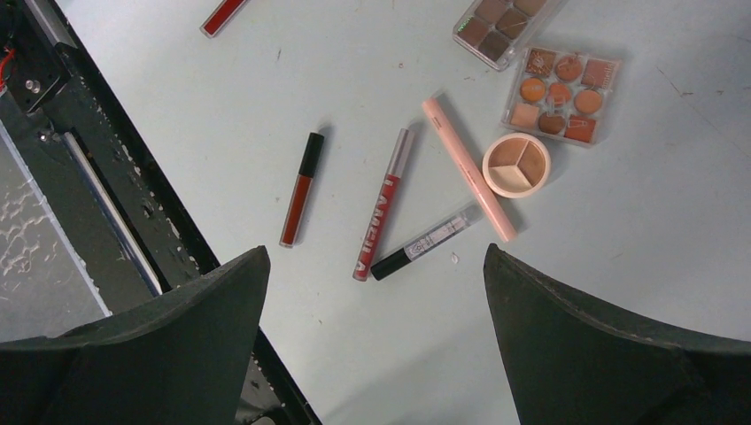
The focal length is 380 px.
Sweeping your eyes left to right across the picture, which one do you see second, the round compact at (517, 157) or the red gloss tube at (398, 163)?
the round compact
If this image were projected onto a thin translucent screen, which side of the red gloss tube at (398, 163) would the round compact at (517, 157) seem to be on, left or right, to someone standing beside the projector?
right
